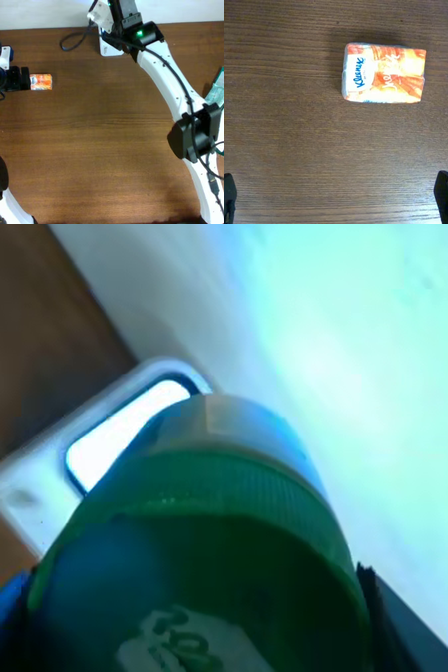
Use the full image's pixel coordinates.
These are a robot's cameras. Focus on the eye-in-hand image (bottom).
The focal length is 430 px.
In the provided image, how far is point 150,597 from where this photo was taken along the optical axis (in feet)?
0.249

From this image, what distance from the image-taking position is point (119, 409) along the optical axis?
21.8 cm

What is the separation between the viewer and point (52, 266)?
28.9cm

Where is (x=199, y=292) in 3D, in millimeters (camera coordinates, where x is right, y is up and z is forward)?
(-15, 90, 247)

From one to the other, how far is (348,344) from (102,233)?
0.564 feet

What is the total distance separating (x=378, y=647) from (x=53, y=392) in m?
0.253

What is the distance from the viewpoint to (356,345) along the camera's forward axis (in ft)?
0.685

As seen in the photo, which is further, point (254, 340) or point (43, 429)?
point (43, 429)

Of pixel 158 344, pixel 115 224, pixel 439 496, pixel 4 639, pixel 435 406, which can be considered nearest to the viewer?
pixel 4 639

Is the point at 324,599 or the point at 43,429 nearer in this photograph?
the point at 324,599

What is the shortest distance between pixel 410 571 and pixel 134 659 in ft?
0.743

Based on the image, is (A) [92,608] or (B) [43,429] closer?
(A) [92,608]

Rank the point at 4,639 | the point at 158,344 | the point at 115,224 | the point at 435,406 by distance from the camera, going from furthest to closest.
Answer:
the point at 158,344 > the point at 115,224 > the point at 435,406 > the point at 4,639

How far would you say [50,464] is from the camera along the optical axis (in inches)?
8.01

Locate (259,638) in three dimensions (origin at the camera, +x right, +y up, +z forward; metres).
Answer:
(0.006, -0.034, 0.079)

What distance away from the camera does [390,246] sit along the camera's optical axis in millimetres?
176

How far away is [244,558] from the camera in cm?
7.5

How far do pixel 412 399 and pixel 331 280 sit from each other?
66 millimetres

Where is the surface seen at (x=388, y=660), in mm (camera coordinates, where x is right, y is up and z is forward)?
(26, -34, 72)

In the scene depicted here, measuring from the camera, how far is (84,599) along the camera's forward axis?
76 millimetres

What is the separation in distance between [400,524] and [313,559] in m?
0.193

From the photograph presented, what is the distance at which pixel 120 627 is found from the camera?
0.077 m
